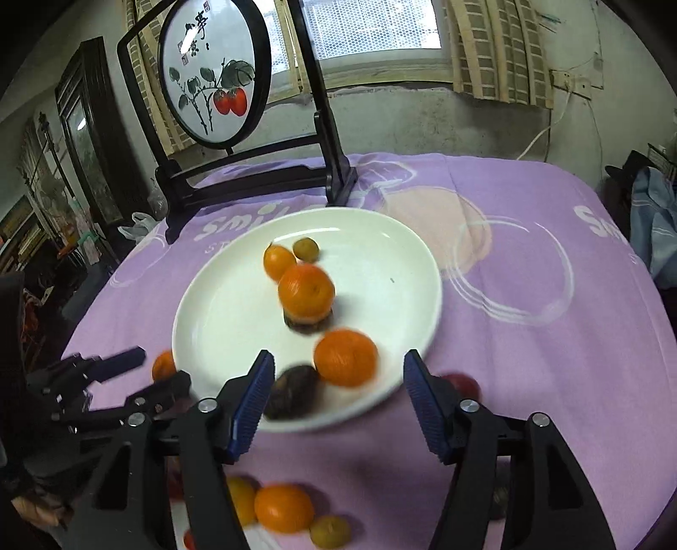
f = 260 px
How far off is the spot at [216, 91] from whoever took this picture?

26.6 centimetres.

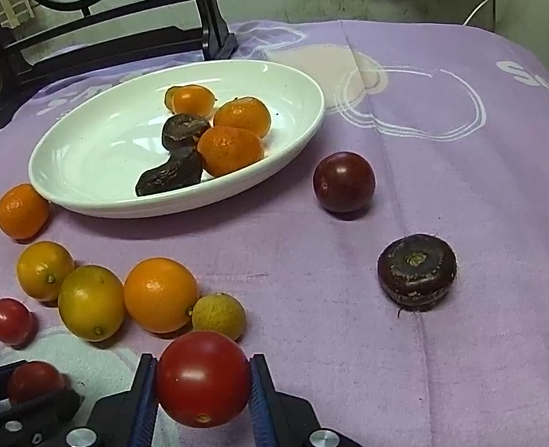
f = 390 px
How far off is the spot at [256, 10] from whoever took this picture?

99.6 centimetres.

